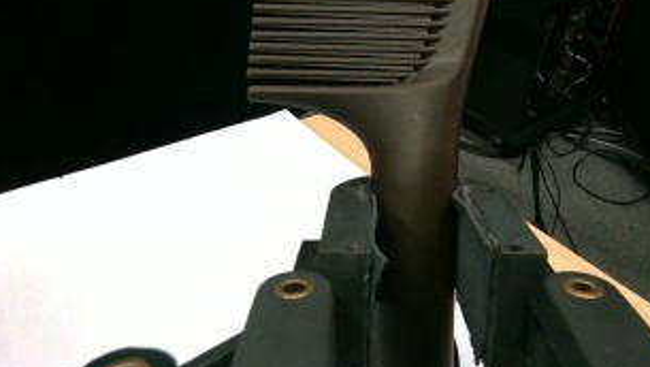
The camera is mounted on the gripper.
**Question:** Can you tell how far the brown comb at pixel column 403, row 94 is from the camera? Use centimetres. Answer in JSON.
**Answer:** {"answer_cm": 7.7}

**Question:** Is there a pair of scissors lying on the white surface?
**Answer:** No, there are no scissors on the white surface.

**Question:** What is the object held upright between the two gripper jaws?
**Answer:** a comb

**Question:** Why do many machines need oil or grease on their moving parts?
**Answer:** Oil or grease reduces friction, so the parts move smoothly and wear out more slowly.

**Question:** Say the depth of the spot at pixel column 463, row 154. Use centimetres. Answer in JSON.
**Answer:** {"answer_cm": 161.6}

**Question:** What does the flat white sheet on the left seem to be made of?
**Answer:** paper or card

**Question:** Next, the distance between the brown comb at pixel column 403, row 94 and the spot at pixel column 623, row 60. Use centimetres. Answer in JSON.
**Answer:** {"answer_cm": 186.1}

